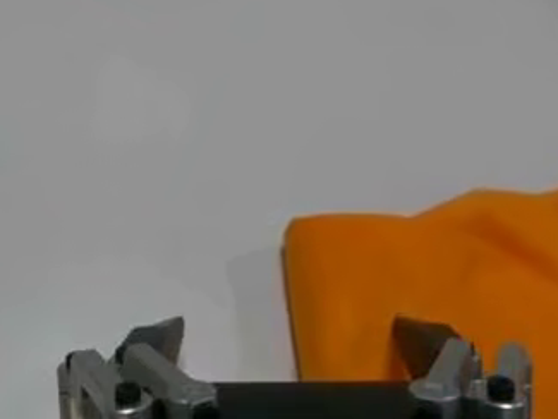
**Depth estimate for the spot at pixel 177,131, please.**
0.325 metres

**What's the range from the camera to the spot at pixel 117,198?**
0.288 metres

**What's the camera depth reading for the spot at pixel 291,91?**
0.369 metres

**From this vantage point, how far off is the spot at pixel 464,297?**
0.287 metres

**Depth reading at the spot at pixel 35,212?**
0.272 metres

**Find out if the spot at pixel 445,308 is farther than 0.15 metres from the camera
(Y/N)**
Y

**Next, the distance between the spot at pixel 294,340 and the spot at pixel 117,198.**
0.114 metres

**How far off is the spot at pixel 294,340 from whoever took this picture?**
0.266 metres

